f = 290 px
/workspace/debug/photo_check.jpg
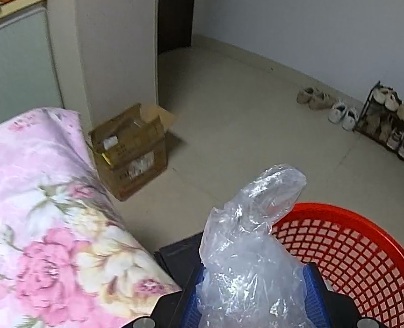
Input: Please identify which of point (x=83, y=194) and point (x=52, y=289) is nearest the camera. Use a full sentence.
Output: In the depth comparison of point (x=83, y=194) and point (x=52, y=289), the closer one is point (x=52, y=289).
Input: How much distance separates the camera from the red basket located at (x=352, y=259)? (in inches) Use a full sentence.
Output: From where the picture was taken, the red basket located at (x=352, y=259) is about 11.0 inches away.
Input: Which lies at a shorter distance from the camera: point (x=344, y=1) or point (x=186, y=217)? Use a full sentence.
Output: For point (x=344, y=1) versus point (x=186, y=217), closer to the camera is point (x=186, y=217).
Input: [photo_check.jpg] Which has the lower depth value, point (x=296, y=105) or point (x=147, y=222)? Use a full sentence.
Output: Between point (x=296, y=105) and point (x=147, y=222), the lens is nearest to point (x=147, y=222).
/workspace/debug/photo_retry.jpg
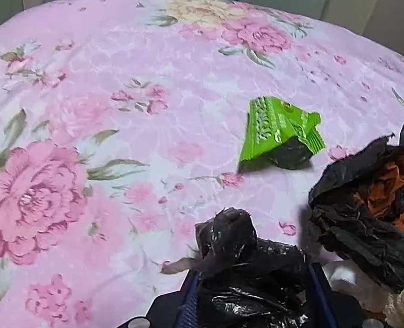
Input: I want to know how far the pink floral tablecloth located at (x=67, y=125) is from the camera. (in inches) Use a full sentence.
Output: The range from the camera to the pink floral tablecloth located at (x=67, y=125) is 7.1 inches.
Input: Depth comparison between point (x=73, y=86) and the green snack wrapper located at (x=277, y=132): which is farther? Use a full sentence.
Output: From the camera's viewpoint, the farther of point (x=73, y=86) and the green snack wrapper located at (x=277, y=132) is point (x=73, y=86).
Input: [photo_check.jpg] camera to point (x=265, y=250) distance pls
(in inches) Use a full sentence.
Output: Point (x=265, y=250) is at a depth of 4.1 inches.
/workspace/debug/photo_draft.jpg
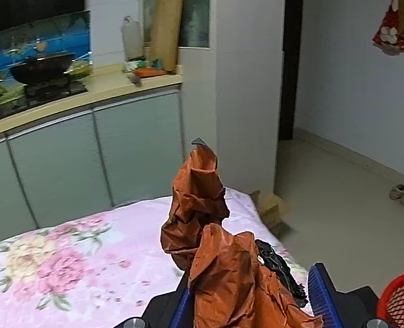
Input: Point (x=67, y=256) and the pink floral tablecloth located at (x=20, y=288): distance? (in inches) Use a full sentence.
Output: A string stretched from point (x=67, y=256) to the pink floral tablecloth located at (x=20, y=288) would measure 3.7 inches.
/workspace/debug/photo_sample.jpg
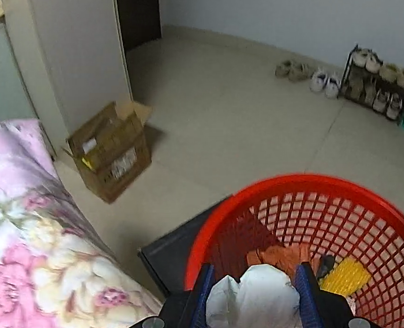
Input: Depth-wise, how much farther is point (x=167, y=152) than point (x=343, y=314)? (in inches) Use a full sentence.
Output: Point (x=167, y=152) is farther from the camera than point (x=343, y=314) by 46.2 inches.
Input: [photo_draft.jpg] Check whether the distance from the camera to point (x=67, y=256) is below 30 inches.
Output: yes
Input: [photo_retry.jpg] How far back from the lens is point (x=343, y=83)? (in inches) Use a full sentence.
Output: The estimated depth of point (x=343, y=83) from the camera is 10.4 inches.
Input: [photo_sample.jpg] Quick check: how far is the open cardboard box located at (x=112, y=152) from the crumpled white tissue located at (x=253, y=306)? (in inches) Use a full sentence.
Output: From the open cardboard box located at (x=112, y=152) to the crumpled white tissue located at (x=253, y=306) it is 38.0 inches.
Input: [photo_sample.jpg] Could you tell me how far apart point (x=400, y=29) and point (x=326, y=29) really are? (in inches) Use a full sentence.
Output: The straight-line distance between point (x=400, y=29) and point (x=326, y=29) is 18.1 inches.
